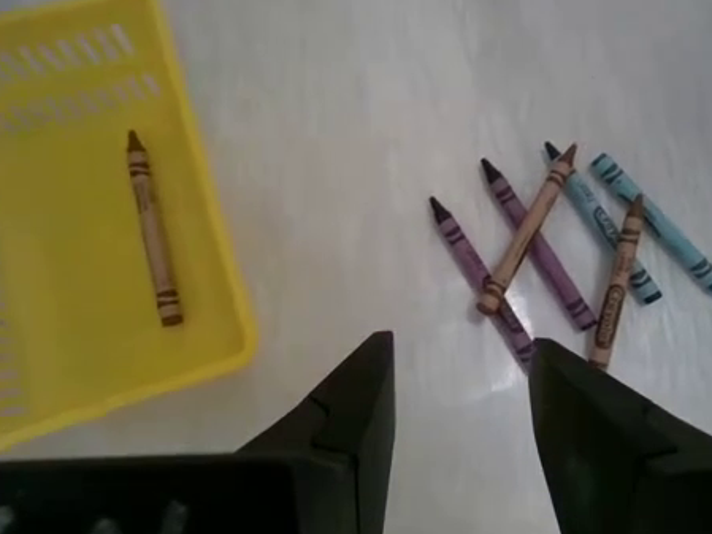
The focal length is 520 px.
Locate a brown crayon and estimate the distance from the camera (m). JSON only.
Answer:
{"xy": [151, 224], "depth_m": 0.238}

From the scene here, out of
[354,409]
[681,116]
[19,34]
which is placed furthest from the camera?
[681,116]

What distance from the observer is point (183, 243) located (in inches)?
9.56

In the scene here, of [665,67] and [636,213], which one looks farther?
[665,67]

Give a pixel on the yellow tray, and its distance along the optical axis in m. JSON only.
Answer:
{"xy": [46, 224], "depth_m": 0.249}

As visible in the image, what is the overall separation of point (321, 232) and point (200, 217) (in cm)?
5.6

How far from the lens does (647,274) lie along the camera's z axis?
22.2cm

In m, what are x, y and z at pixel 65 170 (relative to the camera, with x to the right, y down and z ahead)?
(-0.135, -0.045, 0.256)

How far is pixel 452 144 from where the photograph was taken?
0.822ft

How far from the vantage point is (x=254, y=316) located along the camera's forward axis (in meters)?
0.23

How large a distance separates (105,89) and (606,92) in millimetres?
248

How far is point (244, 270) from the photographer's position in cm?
23.7

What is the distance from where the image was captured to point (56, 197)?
9.95 inches

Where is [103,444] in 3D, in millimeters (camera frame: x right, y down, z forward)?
(-103, 74, 222)

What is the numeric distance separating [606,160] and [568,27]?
8.8 centimetres

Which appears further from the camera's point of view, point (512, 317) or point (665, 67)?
point (665, 67)

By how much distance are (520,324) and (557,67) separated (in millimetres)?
144

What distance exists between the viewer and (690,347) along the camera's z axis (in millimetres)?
216

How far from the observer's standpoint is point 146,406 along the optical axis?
0.23m
